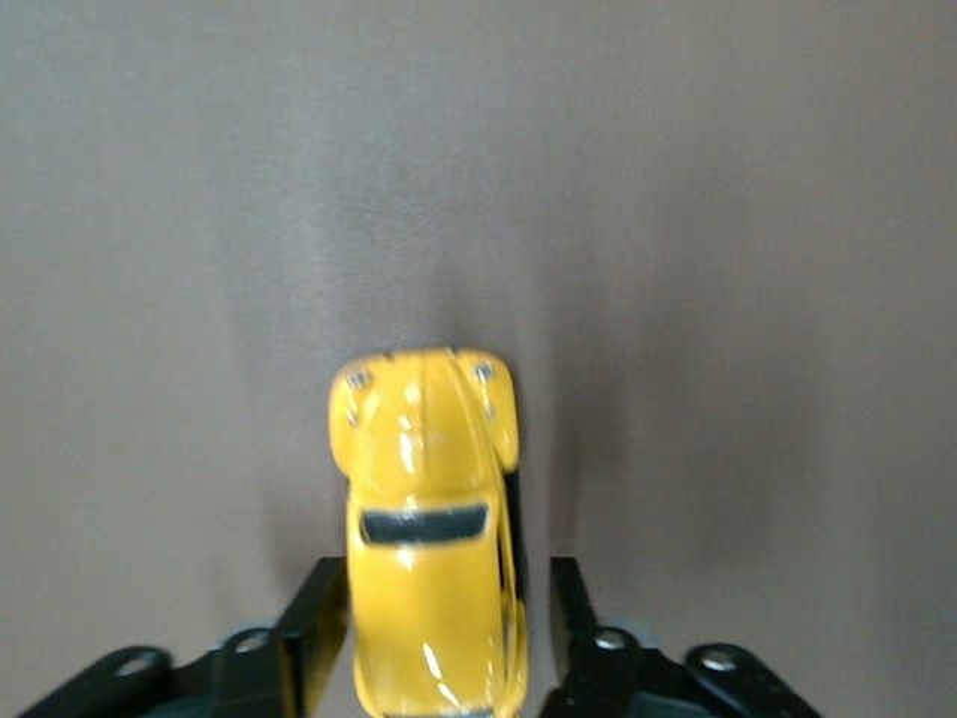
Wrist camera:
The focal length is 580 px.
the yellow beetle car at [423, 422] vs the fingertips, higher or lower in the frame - higher
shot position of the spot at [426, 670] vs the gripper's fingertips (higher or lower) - lower
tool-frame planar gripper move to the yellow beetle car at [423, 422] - left: 0.00m / up: 0.05m
